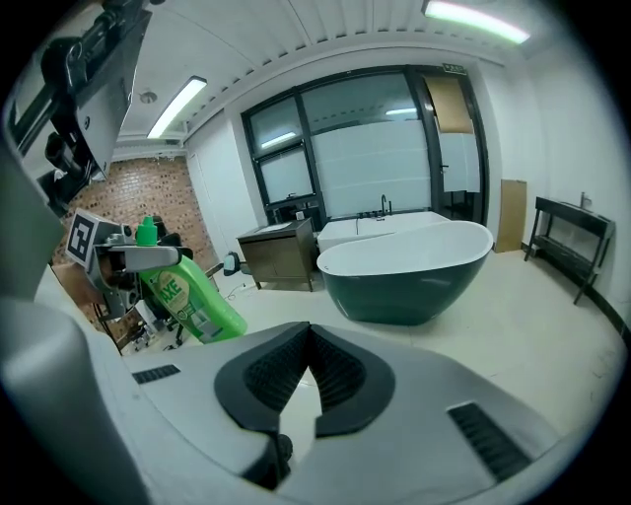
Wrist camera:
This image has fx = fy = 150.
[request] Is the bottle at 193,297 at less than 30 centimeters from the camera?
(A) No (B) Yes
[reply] B
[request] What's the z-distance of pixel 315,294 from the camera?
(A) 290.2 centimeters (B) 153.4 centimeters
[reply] B
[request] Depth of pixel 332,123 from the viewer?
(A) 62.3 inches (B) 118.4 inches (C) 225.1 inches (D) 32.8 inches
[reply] A
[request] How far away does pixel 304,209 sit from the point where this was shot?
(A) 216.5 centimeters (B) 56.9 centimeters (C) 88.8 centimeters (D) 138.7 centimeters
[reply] A
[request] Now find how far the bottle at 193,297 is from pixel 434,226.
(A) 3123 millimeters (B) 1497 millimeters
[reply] B
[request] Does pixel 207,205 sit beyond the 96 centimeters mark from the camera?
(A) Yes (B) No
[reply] A
